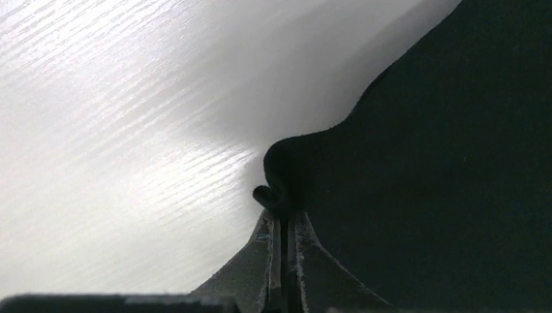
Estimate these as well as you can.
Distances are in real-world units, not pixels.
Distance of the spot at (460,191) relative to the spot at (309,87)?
About 8.3cm.

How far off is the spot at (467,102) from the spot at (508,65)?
About 2.1cm.

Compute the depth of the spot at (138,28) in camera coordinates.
About 15.0cm.

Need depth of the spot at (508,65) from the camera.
About 16.3cm.

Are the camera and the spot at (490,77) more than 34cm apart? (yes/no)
No.

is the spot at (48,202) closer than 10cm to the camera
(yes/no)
No.

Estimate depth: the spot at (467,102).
About 16.9cm.

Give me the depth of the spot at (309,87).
About 16.8cm.

